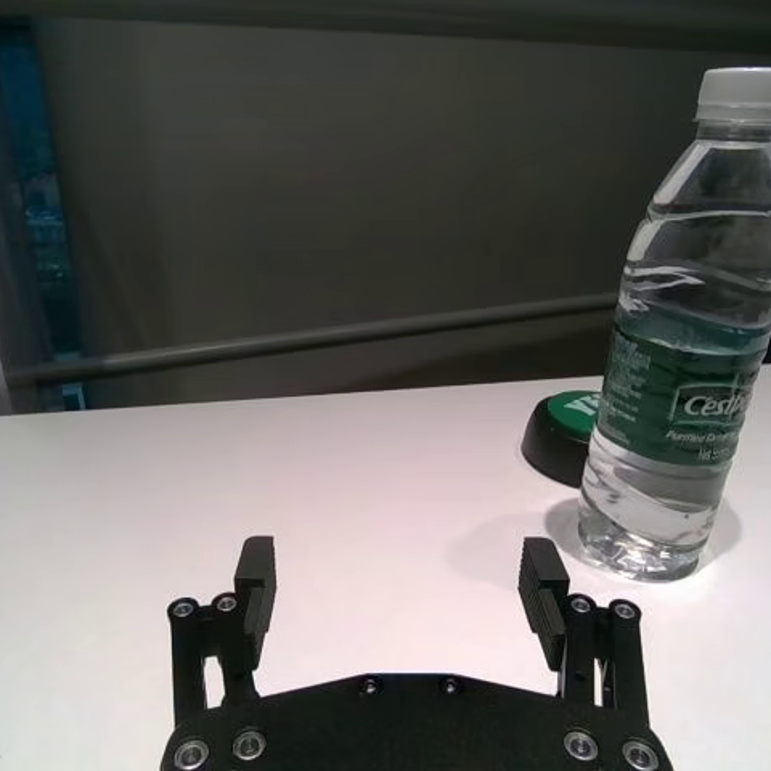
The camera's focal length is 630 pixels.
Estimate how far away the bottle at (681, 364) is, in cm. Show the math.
True span ~ 23.3 cm
Opposite edges: (629, 576), (756, 68)
Apparent span = sqrt((756 - 629)**2 + (576 - 68)**2) = 524 px
Distance from the camera = focal length * true span / apparent span = 630 * 23.3 / 524 = 28.0 cm
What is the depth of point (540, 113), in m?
0.924
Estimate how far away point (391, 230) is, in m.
0.927
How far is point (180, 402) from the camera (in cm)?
94.2
